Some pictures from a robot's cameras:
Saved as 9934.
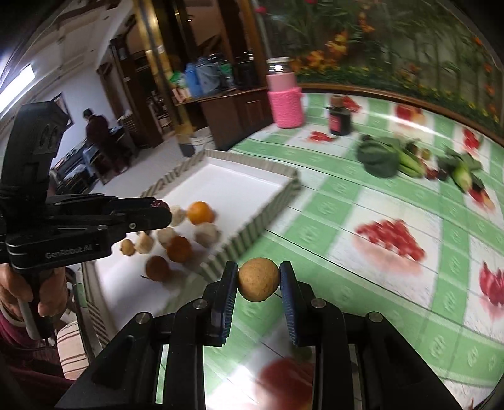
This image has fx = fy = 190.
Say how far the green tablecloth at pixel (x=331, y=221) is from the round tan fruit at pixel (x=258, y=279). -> ~15.3 cm.
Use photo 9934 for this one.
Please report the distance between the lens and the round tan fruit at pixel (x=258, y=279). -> ~10.7 cm.
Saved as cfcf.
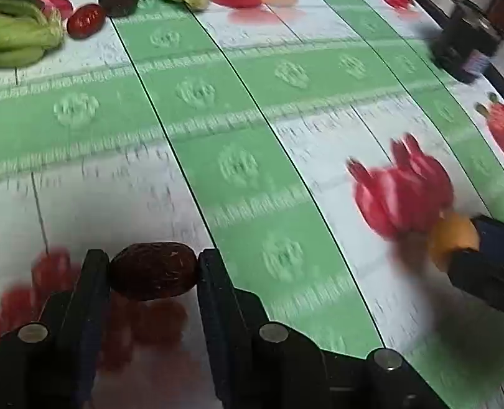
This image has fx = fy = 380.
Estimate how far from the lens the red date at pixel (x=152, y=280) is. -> ~11.1 cm.
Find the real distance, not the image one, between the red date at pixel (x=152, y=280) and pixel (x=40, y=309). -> ~5.8 cm.
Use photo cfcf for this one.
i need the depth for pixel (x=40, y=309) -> ~12.9 cm.
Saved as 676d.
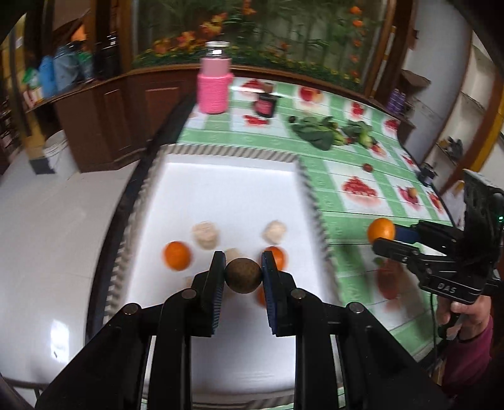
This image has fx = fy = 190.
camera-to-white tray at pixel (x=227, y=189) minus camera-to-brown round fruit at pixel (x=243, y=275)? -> ~17.5 cm.
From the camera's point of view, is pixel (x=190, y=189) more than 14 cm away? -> Yes.
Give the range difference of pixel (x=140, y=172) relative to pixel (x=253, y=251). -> ~5.8 cm.
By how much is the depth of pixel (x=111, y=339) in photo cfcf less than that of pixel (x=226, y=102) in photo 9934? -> 117.5 cm.
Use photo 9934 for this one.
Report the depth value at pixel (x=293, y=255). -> ~20.7 cm.
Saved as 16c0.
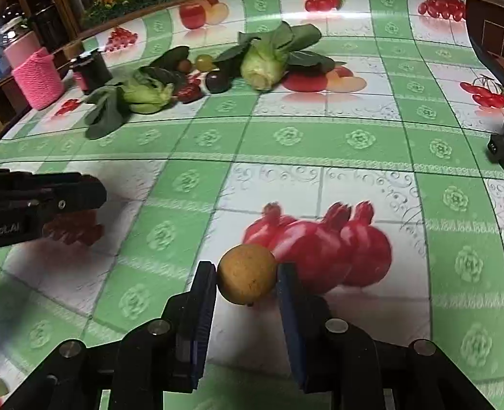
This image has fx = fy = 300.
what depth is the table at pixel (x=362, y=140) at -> ~21.8 cm.
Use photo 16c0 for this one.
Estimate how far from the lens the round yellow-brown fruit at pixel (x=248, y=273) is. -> ~11.5 cm.
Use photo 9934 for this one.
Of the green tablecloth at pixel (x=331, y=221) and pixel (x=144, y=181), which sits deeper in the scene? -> Pixel (x=144, y=181).
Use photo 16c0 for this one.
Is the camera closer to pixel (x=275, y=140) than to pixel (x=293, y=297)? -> No.
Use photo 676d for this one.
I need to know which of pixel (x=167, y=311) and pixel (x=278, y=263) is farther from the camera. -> Pixel (x=278, y=263).
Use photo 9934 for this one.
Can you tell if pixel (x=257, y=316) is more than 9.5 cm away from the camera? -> Yes.
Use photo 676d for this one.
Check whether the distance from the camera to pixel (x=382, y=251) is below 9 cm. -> No.
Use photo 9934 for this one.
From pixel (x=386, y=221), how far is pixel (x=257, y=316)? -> ~18.8 cm.
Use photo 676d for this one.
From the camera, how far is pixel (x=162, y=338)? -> ~5.1 cm.
